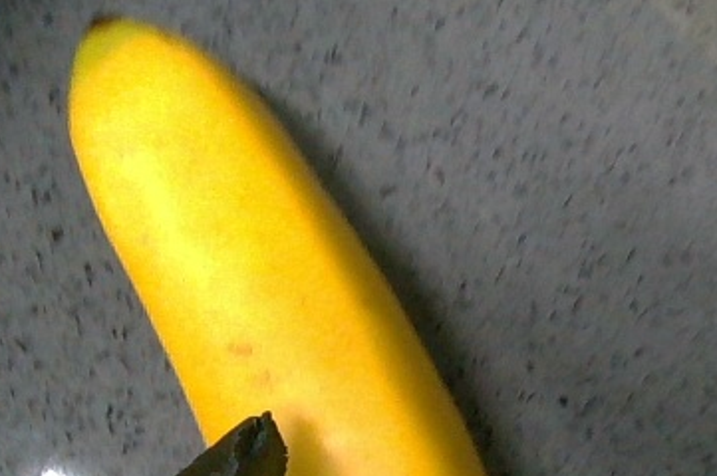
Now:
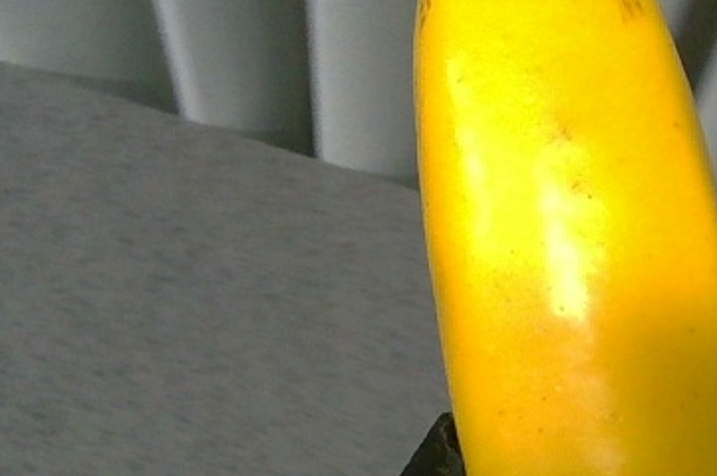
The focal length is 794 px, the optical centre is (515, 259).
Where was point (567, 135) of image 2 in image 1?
moved
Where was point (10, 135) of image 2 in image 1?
out of view
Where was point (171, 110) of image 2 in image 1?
out of view
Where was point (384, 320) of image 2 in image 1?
out of view
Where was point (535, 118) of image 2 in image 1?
moved
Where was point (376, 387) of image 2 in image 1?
out of view
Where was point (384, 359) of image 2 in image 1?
out of view
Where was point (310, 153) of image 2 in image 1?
out of view
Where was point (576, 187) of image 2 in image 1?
moved
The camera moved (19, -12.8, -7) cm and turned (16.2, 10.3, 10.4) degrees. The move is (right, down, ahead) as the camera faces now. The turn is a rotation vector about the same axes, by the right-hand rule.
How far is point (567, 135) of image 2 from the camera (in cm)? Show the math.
In image 1: it moved, so can't triangulate
Depth by eye ≈ 8.2 cm
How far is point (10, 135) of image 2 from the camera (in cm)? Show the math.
In image 1: out of view, so can't triangulate
Depth by eye ≈ 39.6 cm
